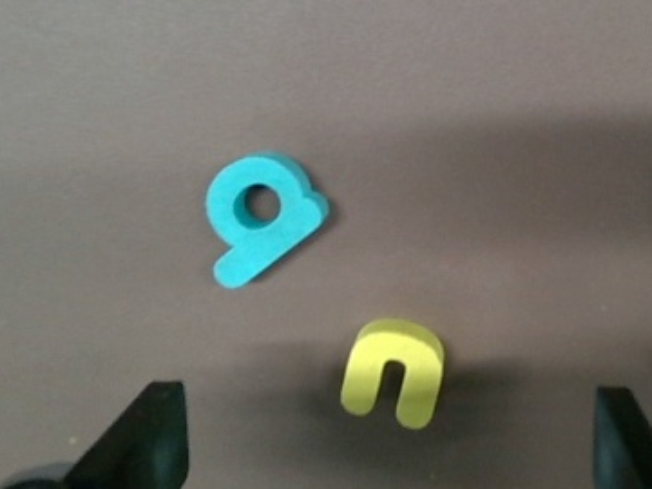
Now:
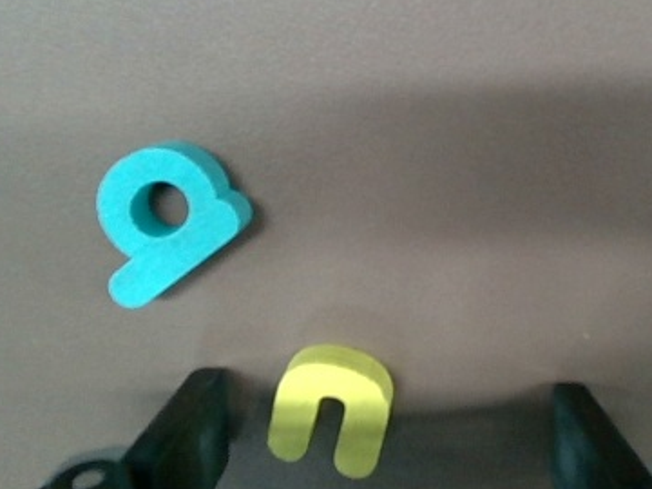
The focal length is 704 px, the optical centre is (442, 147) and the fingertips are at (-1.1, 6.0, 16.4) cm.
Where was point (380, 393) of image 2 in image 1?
[435, 357]
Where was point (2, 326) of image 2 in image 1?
[121, 306]
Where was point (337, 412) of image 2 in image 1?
[399, 373]
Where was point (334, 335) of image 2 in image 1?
[397, 309]
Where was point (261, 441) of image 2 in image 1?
[335, 397]
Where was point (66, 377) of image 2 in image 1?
[173, 349]
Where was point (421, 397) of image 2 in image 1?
[469, 360]
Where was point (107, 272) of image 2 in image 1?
[212, 259]
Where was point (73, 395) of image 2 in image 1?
[179, 364]
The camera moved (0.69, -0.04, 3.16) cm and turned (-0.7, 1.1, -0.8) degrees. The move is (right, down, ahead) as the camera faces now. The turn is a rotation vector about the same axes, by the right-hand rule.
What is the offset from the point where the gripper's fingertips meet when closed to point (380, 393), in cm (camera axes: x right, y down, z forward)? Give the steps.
Match in image 1: (435, 357)
Lens distortion: small
Without the rotation = (435, 357) rotated by (0.7, -1.1, 0.8) degrees = (419, 348)
Disparity in y = 348 - 393 = -45 px
Pixels from centre = 348 - 147 = 201 px
Depth = (focal length * move down - pixels from centre * move ahead) / disparity = (704 * (-0.04) - 201 * 3.16) / (-45) = (-28.16 - 635.16) / (-45) = -663.32 / (-45) = 14.7 cm
Right of the camera = (x - centre x) * depth / focal length = (380 - 442) * 14.7 / 704 = -1.3 cm
Down from the camera = (y - centre y) * depth / focal length = (393 - 147) * 14.7 / 704 = 5.1 cm
From the fingertips = (right, down, depth) - fingertips = (-1.3, 5.1, 14.7) - (-1.1, 6.0, 16.4) = (-0.2, -0.9, -1.7) cm
Between the fingers? maybe
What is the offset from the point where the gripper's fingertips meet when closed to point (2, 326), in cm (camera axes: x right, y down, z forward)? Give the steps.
Match in image 1: (121, 306)
Lens distortion: small
Without the rotation = (121, 306) rotated by (0.7, -1.1, 0.8) degrees = (103, 294)
Disparity in x = 103 - 2 = 101 px
Pixels from centre = 103 - 442 = -339 px
Depth = (focal length * move right - pixels from centre * move ahead) / disparity = (704 * 0.69 - (-339) * 3.16) / 101 = (485.76 - (-1071.24)) / 101 = 1557 / 101 = 15.4 cm
Right of the camera: about -9.8 cm
Down from the camera: about 4.0 cm
From the fingertips = (right, down, depth) - fingertips = (-9.8, 4.0, 15.4) - (-1.1, 6.0, 16.4) = (-8.7, -2.0, -1.0) cm
Between the fingers? no
